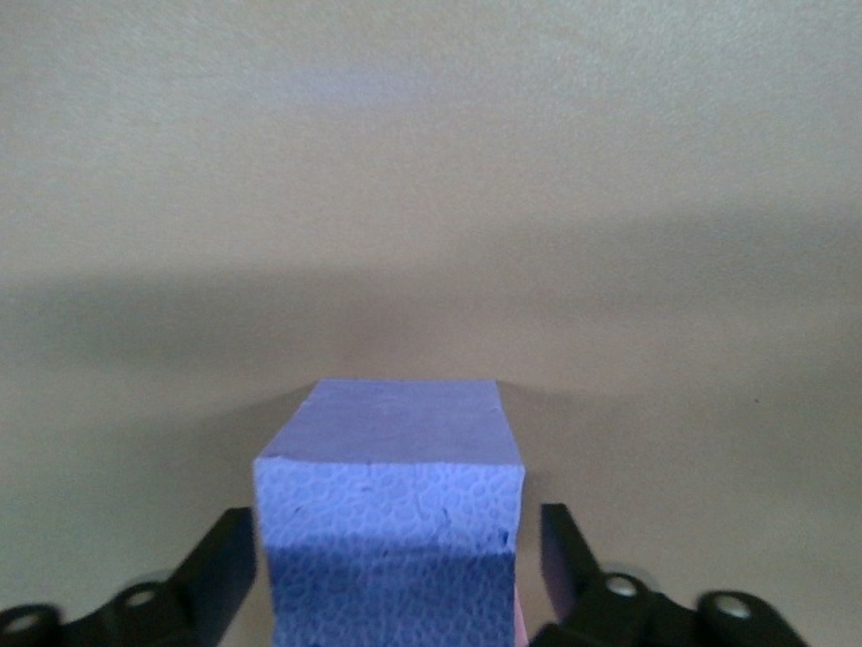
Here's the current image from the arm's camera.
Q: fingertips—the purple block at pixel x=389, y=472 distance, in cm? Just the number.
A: 5.5
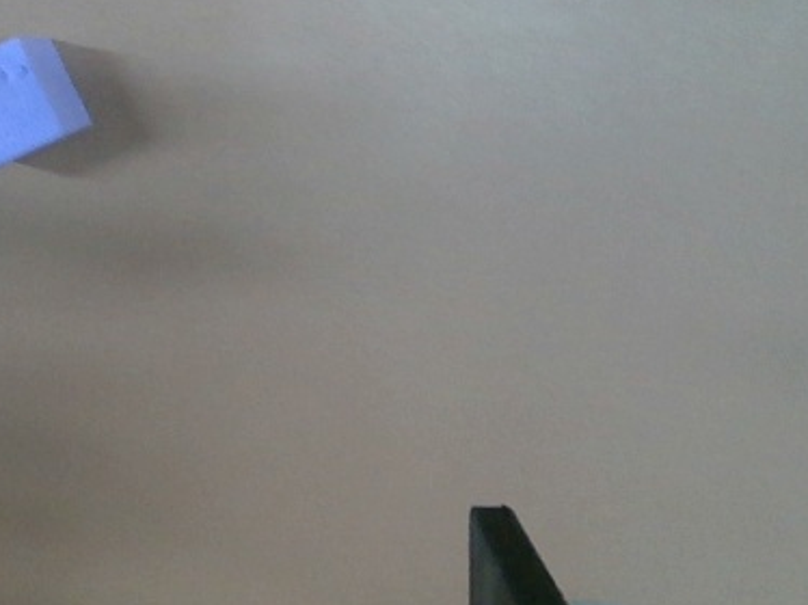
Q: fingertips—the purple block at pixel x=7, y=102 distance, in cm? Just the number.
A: 35.4
